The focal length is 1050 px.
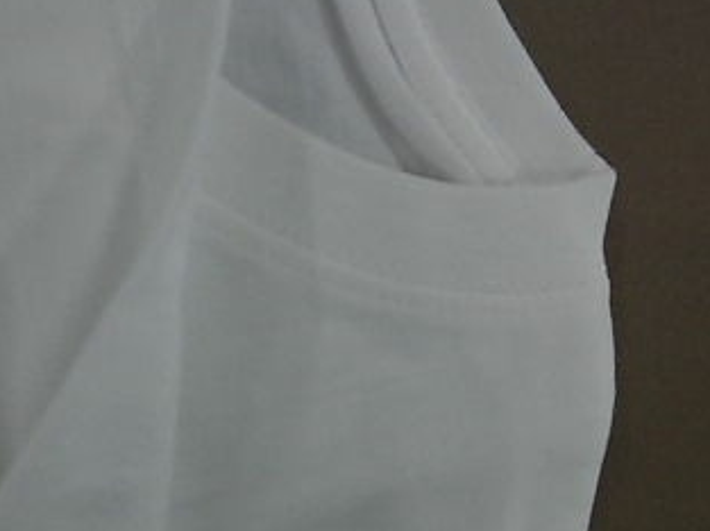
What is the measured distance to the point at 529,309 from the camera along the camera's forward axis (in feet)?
0.666

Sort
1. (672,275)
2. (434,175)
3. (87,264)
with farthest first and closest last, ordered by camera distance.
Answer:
(672,275) > (434,175) > (87,264)

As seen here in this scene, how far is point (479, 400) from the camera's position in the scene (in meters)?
0.197

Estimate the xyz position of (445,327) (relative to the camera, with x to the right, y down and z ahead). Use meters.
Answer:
(0.017, 0.012, 0.197)

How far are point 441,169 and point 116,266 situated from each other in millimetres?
64

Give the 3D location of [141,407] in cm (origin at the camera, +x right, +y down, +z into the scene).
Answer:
(-3.4, 2.3, 17.2)

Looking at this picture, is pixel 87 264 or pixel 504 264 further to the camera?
pixel 504 264

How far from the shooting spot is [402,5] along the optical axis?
203mm

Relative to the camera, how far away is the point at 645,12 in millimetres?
232

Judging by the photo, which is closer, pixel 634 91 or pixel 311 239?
pixel 311 239

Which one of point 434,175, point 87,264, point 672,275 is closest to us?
point 87,264

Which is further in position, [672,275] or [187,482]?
[672,275]

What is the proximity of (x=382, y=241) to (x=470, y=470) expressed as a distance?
4.6 cm

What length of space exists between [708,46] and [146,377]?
0.488 ft

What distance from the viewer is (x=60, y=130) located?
17.4cm

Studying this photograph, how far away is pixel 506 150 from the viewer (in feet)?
0.681

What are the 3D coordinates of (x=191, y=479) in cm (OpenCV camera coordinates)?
(-2.7, 3.5, 17.4)

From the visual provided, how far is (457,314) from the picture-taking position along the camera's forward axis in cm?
19.8

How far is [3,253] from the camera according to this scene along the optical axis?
16.8 cm

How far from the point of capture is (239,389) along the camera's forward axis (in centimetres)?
17.9

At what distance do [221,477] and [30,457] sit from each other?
30mm

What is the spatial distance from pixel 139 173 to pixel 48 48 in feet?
0.077
